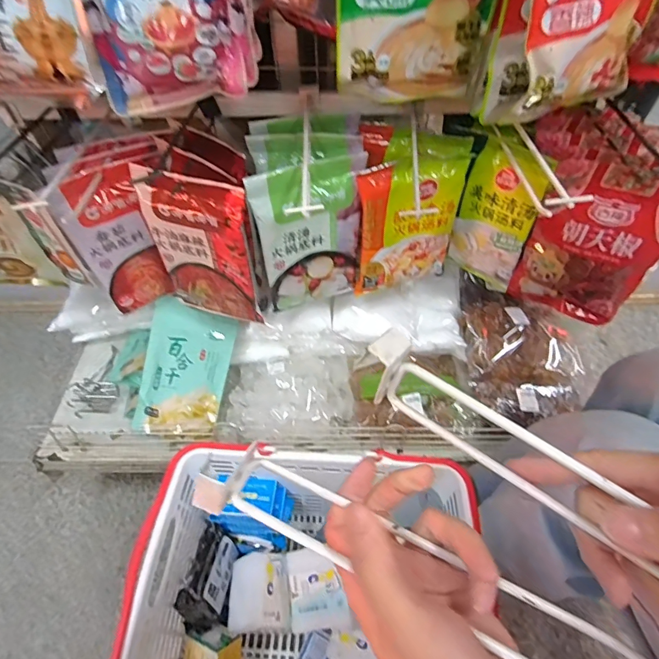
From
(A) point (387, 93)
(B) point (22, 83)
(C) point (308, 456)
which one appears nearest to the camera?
(B) point (22, 83)

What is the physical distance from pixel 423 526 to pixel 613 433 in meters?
0.234

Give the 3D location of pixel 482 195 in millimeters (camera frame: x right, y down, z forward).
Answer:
(222, -195, 628)

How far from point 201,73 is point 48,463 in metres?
0.642

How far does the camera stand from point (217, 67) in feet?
1.231

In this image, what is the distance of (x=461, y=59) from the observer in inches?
17.86

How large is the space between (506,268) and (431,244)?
0.130 metres

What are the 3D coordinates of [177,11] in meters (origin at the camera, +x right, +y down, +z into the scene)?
(-0.120, -0.250, 0.340)

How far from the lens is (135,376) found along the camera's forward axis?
2.403ft

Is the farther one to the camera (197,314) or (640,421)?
(197,314)

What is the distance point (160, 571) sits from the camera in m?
0.580

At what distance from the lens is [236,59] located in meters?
0.375

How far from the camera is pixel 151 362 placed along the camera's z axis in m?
0.710

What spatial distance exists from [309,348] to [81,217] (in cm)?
40.8

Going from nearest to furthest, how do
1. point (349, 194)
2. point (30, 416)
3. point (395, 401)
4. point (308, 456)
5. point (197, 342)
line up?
point (395, 401)
point (349, 194)
point (308, 456)
point (197, 342)
point (30, 416)

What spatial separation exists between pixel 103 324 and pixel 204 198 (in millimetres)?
421

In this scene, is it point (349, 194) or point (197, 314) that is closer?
point (349, 194)

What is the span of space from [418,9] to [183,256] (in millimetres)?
403

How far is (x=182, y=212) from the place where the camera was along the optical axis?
54.3cm

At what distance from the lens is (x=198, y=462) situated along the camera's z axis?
0.681 meters

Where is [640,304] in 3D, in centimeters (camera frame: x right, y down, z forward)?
(79.2, -6.4, 110.1)

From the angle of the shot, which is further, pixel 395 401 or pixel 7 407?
pixel 7 407

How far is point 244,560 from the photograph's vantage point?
2.224ft
